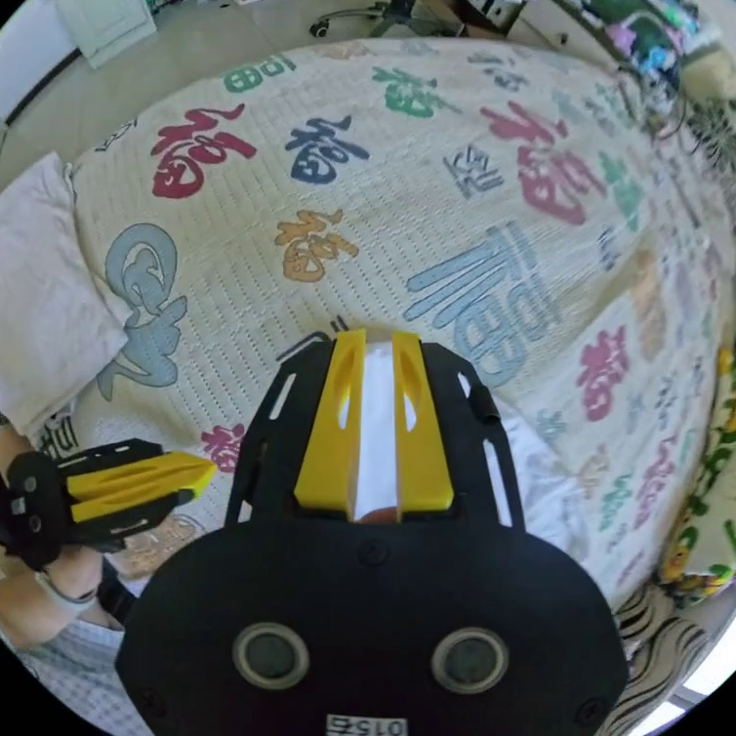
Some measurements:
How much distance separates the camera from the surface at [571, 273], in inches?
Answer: That's 11.6 in.
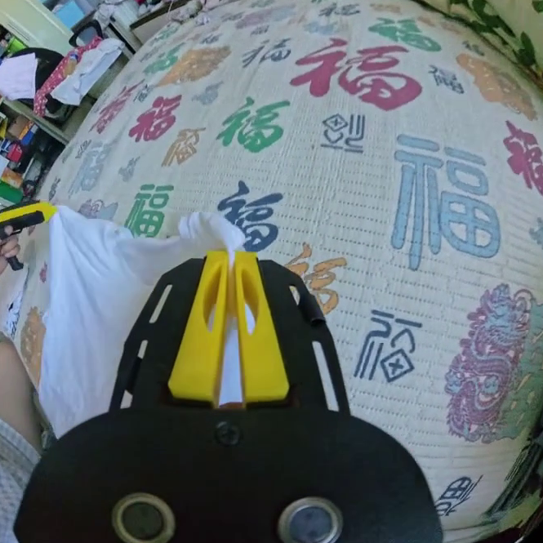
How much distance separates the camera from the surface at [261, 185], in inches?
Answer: That's 10.7 in.
